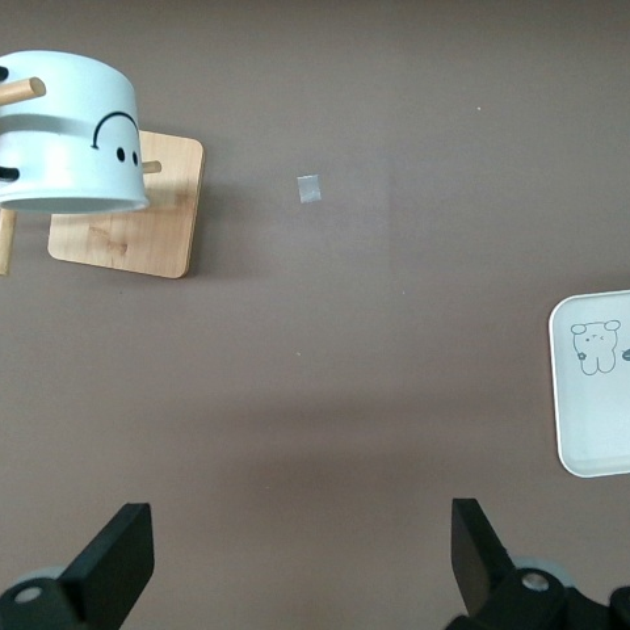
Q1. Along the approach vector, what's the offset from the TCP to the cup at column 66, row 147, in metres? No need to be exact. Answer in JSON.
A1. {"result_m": 0.15}

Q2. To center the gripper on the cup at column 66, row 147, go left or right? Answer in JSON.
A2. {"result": "left"}

